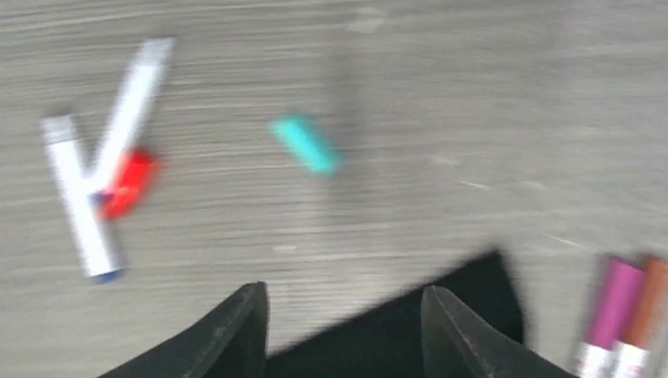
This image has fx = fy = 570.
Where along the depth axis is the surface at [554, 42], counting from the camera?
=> 25.0cm or so.
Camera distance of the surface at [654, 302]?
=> 25.1cm.
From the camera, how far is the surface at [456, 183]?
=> Looks like 26.2cm.
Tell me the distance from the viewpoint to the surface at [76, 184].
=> Maybe 28.1cm.
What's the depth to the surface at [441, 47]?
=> Roughly 25.6cm from the viewpoint.
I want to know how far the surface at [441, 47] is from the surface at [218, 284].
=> My estimate is 15.5cm.
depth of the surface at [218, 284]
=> Depth: 28.3cm.
